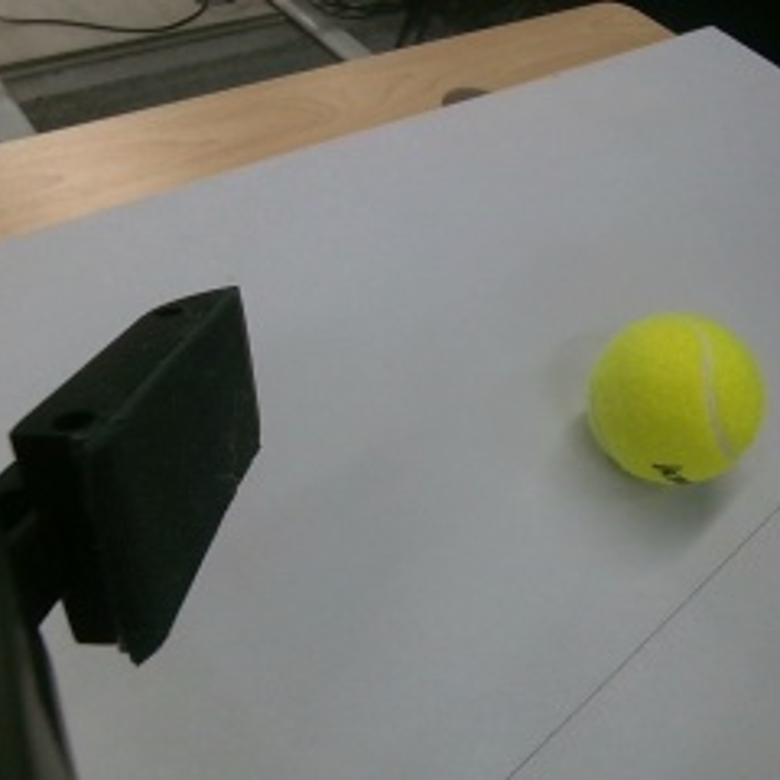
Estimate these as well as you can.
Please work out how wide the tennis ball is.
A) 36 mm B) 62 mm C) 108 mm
B) 62 mm
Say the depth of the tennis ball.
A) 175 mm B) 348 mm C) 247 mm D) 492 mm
C) 247 mm
